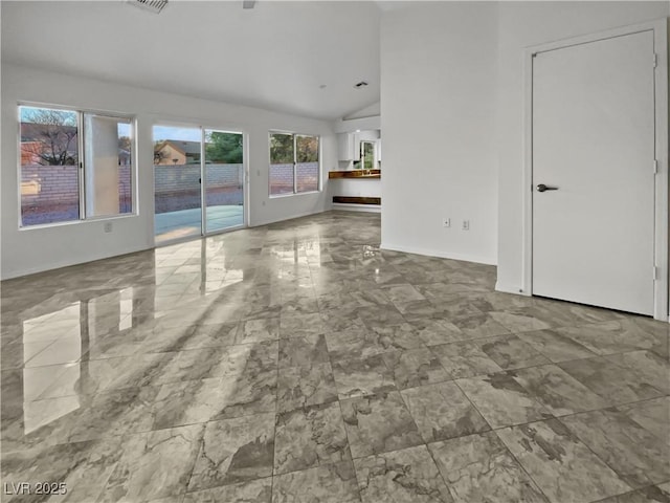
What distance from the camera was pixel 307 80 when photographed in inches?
303

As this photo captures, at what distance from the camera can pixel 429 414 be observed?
1954 mm

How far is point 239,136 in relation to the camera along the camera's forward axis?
831 cm

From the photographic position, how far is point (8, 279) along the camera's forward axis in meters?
4.63

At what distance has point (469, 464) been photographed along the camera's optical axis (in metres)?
1.60

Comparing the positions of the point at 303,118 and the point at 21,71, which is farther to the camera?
the point at 303,118

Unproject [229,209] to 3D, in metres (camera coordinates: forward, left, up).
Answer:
(8.34, 2.17, 0.87)

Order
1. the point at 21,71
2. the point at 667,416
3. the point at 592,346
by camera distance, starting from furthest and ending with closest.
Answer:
the point at 21,71 → the point at 592,346 → the point at 667,416

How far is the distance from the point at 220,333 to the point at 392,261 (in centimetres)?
285

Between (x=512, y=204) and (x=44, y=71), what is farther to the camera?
(x=44, y=71)

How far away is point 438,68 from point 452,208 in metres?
1.81

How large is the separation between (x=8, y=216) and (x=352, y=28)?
518 cm

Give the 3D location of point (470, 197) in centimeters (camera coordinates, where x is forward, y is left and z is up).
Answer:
(518, -174, 69)

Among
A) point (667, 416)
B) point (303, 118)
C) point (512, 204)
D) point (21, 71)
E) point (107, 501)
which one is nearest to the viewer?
point (107, 501)

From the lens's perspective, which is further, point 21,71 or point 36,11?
point 21,71

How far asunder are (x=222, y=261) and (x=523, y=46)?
4219 millimetres

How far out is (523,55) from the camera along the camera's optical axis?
3594 millimetres

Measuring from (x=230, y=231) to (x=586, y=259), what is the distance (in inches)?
251

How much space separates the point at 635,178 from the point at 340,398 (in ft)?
9.41

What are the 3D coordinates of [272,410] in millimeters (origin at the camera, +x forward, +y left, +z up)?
(2012, 310, -789)

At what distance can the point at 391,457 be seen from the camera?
65.1 inches

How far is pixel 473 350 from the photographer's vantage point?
2645 millimetres

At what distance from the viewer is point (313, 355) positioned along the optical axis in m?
2.62
